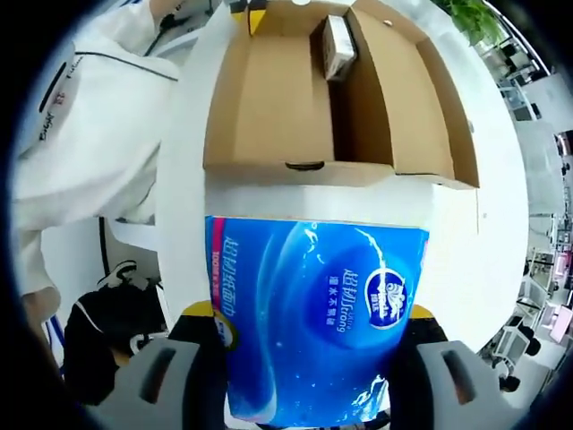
The z-distance from the camera to the spot at (172, 352) is 45 mm.
Relative to the camera, the spot at (257, 95) sits at a depth of 213 mm.
Comparing the spot at (303, 253) and the spot at (202, 225), the more distant object is the spot at (202, 225).
